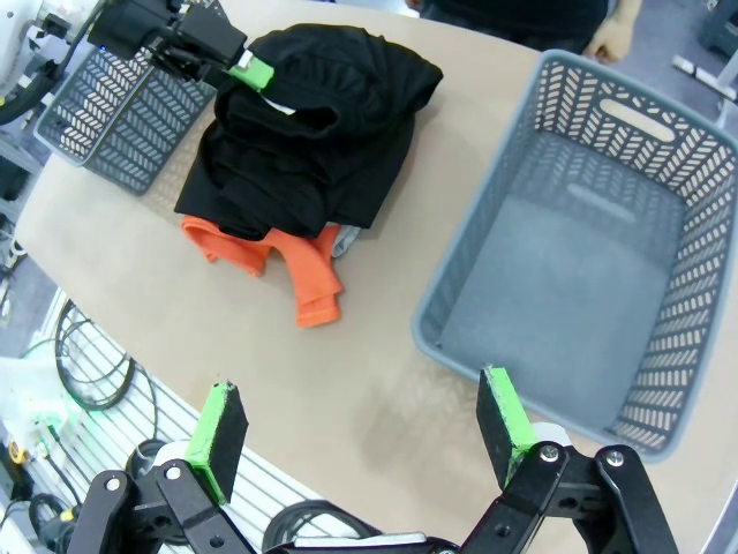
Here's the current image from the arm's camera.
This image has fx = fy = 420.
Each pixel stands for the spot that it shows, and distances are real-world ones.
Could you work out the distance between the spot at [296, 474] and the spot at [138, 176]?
About 44.0 cm.
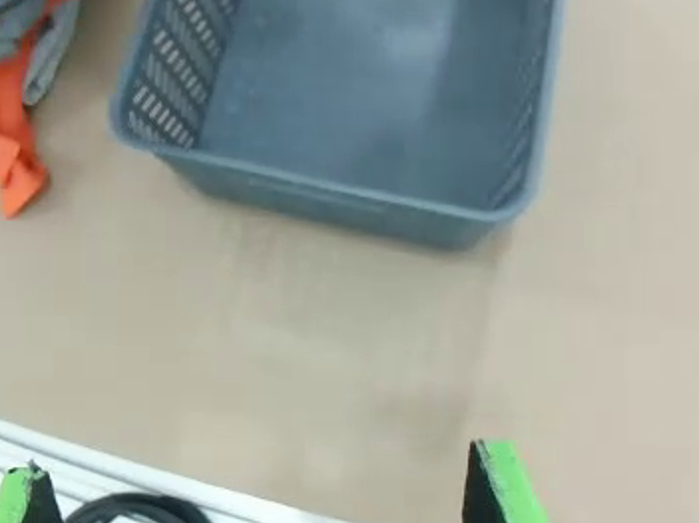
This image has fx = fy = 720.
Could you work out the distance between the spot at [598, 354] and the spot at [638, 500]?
About 9.9 cm.
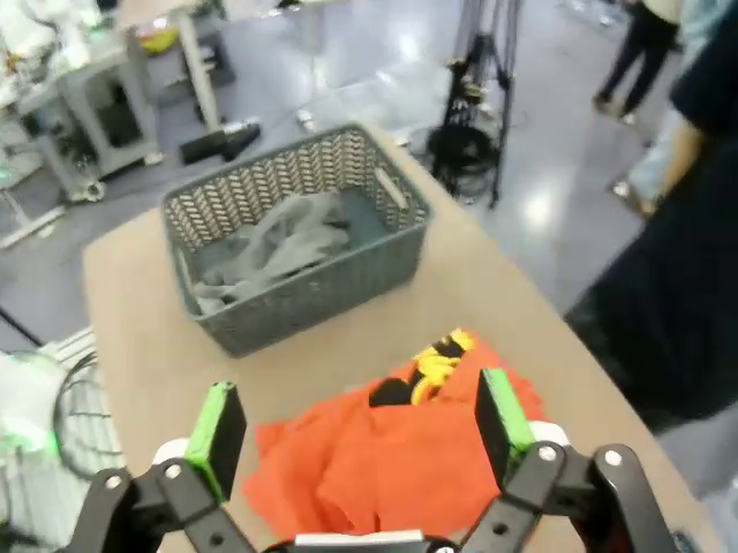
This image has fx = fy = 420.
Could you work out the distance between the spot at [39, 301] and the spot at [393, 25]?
About 307.0 cm.
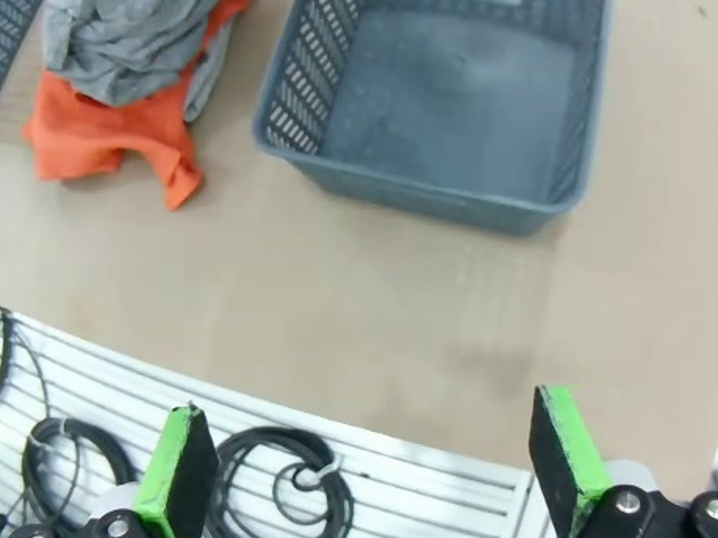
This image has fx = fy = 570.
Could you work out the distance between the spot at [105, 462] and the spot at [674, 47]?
About 79.2 cm.
